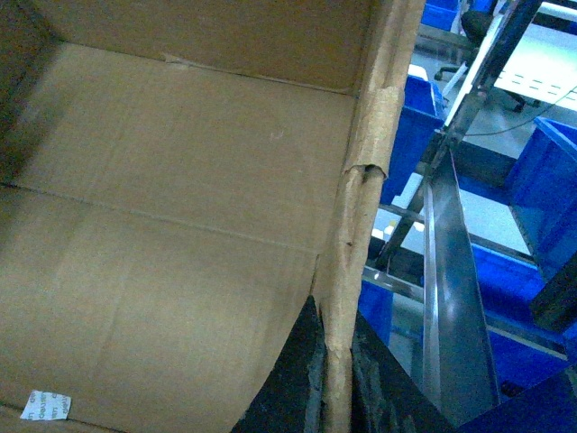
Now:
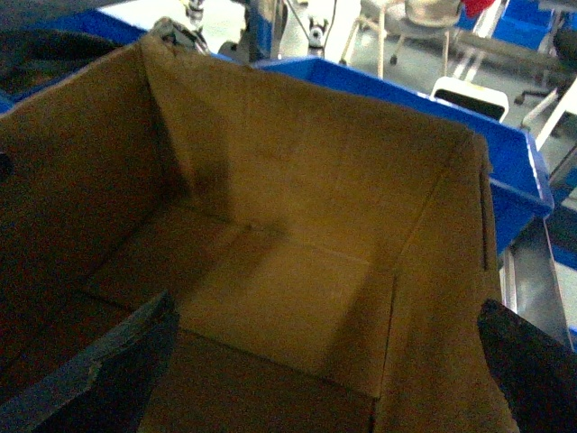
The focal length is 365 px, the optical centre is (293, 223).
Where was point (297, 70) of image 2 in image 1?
hidden
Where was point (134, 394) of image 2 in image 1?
on the gripper
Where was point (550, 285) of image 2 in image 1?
[452, 194]
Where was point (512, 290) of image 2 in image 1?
[428, 208]
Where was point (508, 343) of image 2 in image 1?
on the gripper
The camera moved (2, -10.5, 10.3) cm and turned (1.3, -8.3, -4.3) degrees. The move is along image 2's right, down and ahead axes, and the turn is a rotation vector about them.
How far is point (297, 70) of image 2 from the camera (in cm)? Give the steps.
Same point in image 1: hidden, so can't triangulate
Estimated depth ≈ 73.7 cm
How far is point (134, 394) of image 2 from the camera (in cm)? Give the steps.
Same point in image 1: it moves with the camera, so can't triangulate
Estimated depth ≈ 7.4 cm
